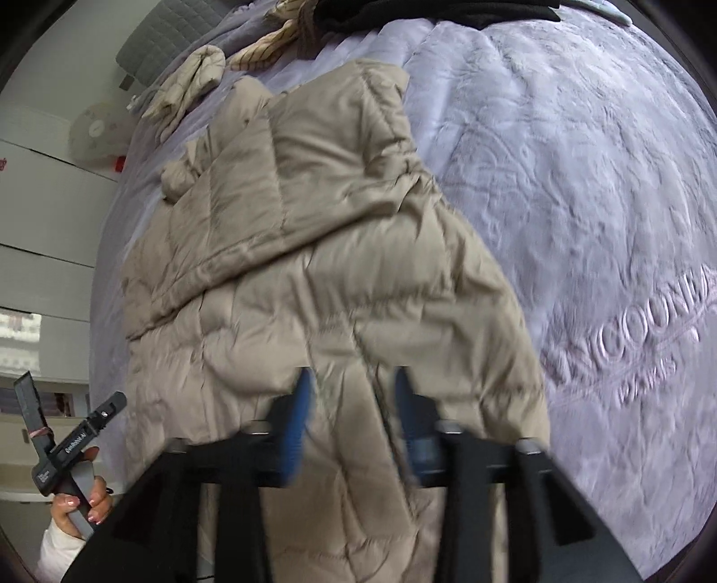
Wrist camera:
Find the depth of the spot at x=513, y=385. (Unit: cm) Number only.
11.8
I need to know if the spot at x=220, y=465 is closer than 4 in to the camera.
yes
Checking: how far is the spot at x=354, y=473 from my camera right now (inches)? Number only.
5.5
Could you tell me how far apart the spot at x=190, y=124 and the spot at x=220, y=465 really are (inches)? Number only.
29.8
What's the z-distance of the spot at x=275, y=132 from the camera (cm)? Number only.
20.0
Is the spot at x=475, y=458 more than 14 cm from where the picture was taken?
no
